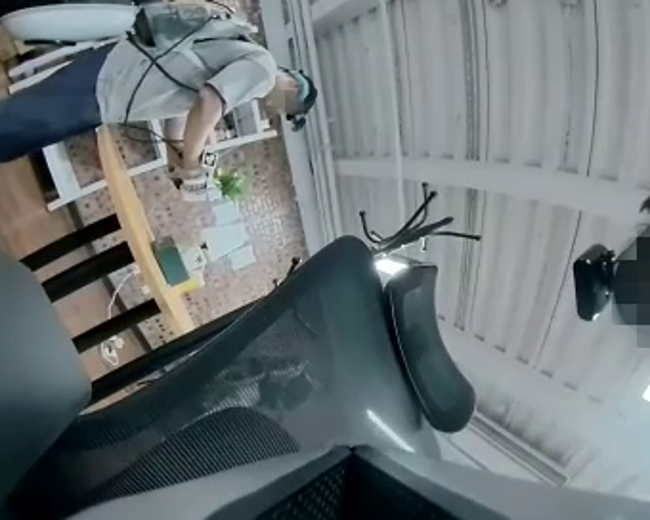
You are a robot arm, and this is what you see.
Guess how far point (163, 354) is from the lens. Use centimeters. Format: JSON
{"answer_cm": 56}
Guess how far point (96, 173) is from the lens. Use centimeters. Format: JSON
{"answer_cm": 199}
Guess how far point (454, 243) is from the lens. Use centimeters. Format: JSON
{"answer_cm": 240}
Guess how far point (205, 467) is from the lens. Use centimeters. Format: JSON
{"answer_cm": 24}
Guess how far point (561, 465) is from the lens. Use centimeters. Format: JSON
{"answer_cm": 181}
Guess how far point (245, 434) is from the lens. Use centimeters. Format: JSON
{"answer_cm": 28}
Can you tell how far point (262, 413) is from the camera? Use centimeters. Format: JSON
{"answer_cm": 30}
